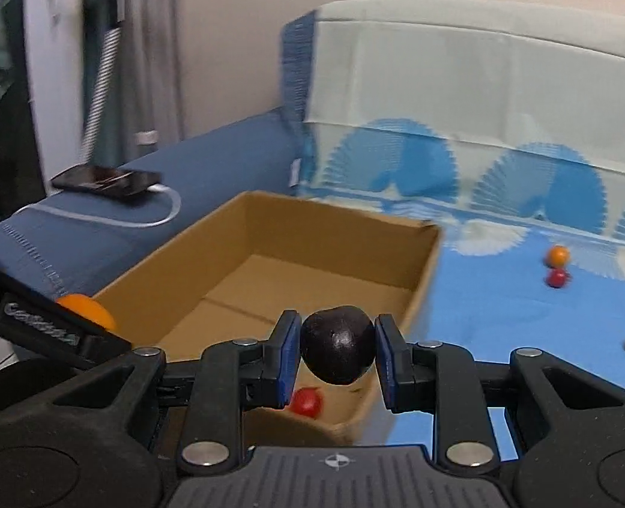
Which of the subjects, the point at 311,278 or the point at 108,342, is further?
the point at 311,278

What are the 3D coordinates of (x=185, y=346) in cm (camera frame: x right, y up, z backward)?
(-14.6, -10.7, -49.9)

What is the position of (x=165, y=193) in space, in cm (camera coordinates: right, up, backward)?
(-19.8, 7.9, -57.8)

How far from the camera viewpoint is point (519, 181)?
2.506 feet

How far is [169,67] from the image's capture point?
112.5cm

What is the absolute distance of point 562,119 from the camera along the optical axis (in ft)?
2.307

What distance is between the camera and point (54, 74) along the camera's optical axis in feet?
3.431

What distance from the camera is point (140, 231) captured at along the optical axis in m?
0.519

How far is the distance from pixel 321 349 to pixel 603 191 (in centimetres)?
79.8

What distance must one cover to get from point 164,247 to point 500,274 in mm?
494

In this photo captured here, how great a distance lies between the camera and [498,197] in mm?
789

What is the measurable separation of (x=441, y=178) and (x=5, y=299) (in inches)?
31.25

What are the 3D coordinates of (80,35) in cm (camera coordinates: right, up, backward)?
(-60.1, 53.9, -93.5)

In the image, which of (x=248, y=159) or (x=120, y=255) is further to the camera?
(x=248, y=159)

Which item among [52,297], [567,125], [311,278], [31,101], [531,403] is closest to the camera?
[531,403]

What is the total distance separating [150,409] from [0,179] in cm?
178.6

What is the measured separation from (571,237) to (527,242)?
0.326 feet

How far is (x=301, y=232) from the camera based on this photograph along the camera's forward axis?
2.055 feet

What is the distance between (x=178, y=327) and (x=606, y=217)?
2.470ft

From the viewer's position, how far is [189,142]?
2.515ft

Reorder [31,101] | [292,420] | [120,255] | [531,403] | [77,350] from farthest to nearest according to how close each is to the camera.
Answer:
1. [31,101]
2. [120,255]
3. [292,420]
4. [77,350]
5. [531,403]

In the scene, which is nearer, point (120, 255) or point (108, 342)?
point (108, 342)

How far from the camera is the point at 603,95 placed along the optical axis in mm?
659
